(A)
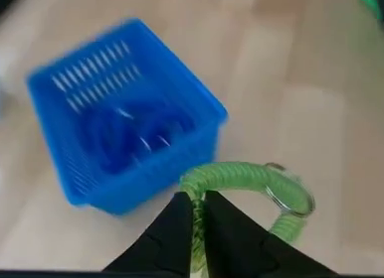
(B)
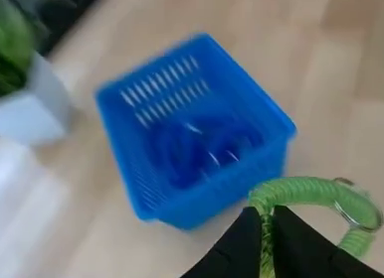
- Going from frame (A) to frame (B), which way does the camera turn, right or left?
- Left.
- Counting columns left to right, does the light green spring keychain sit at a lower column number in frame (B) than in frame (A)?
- No.
